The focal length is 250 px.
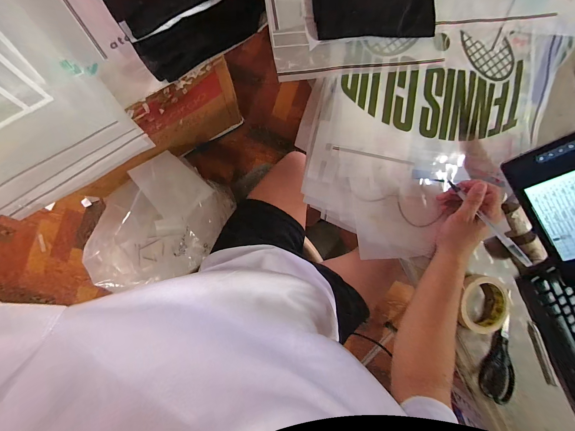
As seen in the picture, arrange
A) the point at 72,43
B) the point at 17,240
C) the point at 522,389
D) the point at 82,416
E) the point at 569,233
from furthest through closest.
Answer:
the point at 17,240, the point at 522,389, the point at 569,233, the point at 72,43, the point at 82,416

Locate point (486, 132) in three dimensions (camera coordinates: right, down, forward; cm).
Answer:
(34.8, -14.5, 44.2)

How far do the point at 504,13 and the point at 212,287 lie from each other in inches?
26.23

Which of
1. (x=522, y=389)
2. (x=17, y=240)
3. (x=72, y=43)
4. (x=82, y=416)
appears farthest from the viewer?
(x=17, y=240)

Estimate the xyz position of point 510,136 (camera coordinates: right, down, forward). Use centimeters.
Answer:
(38.6, -13.8, 43.8)

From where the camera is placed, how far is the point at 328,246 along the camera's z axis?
1.21 metres

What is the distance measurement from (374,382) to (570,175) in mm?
420

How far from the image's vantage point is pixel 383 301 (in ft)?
4.00

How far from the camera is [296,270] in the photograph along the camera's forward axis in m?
0.55

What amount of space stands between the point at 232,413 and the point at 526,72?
662 mm

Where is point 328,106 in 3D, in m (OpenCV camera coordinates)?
(0.066, -0.175, 0.403)

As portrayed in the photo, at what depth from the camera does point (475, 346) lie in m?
0.46

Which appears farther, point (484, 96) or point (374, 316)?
point (374, 316)

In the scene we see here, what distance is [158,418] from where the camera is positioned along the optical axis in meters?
0.15

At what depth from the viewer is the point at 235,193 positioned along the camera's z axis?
3.696ft

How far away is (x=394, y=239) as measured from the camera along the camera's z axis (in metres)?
0.44

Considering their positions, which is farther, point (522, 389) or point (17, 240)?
point (17, 240)

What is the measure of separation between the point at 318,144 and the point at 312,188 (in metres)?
0.08

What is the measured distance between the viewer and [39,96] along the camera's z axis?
325 mm

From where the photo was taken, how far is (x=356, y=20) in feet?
1.32

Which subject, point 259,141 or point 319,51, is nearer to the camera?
point 319,51

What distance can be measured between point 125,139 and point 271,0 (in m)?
0.38

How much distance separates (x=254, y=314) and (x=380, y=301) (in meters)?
1.01
